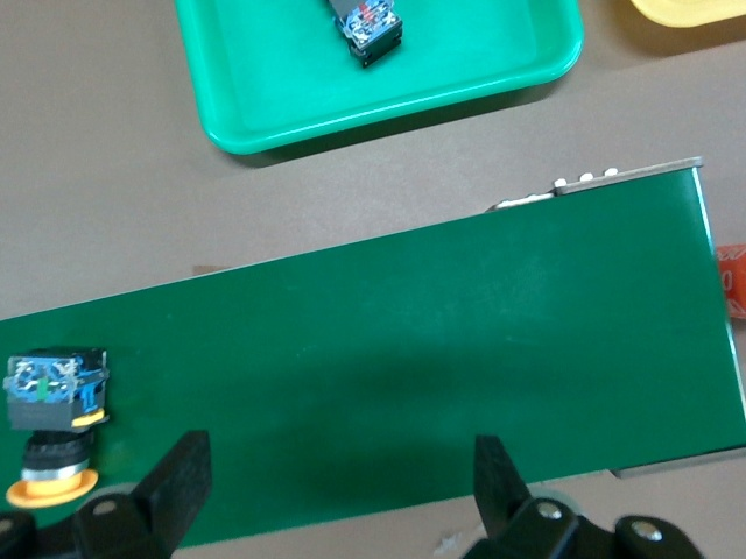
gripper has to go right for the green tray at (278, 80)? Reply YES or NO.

NO

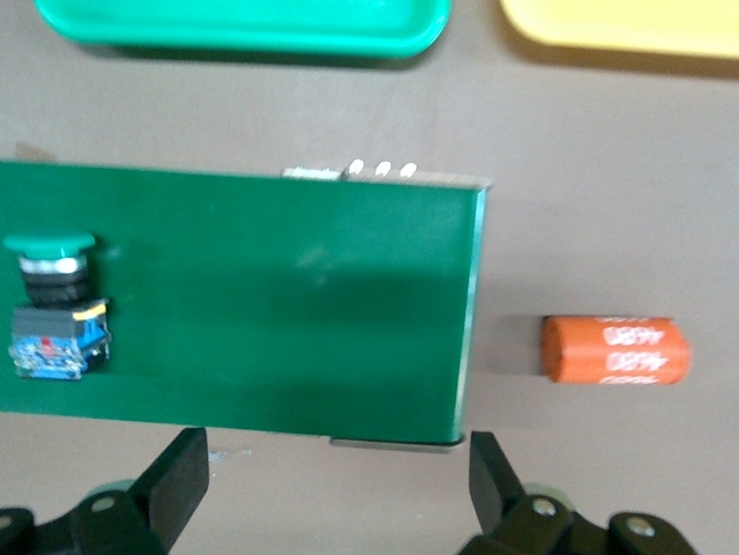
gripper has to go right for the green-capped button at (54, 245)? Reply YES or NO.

NO

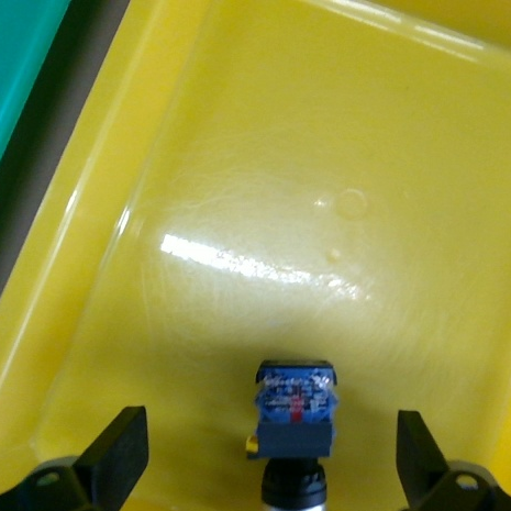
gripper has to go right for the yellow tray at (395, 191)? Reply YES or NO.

YES

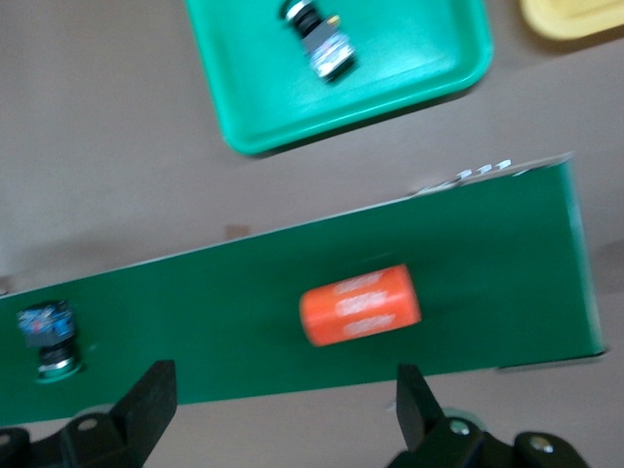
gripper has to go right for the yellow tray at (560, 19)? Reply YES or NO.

YES

